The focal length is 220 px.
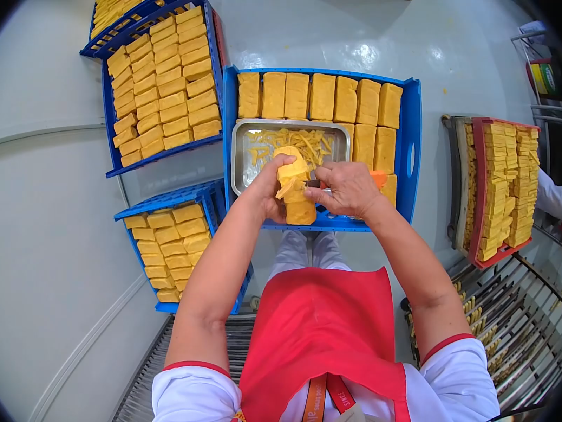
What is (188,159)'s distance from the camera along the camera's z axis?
102.7 cm

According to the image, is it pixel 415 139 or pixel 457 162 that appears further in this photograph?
pixel 457 162

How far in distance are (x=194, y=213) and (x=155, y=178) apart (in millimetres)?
485

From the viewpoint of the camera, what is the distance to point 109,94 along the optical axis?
0.690m

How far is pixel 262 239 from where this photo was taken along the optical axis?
1134mm

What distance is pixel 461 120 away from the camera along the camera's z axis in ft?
2.328

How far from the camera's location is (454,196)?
92.8cm

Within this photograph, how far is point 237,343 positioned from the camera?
3.228 feet

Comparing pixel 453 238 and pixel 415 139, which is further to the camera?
pixel 453 238

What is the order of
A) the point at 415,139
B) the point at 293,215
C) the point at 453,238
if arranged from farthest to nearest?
the point at 453,238
the point at 415,139
the point at 293,215

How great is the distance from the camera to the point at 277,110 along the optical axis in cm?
54.9

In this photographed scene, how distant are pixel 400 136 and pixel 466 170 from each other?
60.4cm

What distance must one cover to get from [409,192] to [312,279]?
39.4cm

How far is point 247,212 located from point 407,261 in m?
0.271

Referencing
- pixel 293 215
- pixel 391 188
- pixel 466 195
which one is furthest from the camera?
pixel 466 195

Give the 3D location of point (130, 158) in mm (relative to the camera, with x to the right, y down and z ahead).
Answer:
(-684, -246, 793)

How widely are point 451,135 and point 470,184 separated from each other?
27.1 centimetres

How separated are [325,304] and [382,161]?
1.396 ft

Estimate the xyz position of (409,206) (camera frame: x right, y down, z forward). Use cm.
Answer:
(38.5, -1.6, 56.7)

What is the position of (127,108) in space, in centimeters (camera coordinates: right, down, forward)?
(-70.7, -48.7, 73.4)

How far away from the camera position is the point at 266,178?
37.1 cm

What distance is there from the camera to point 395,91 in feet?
1.603
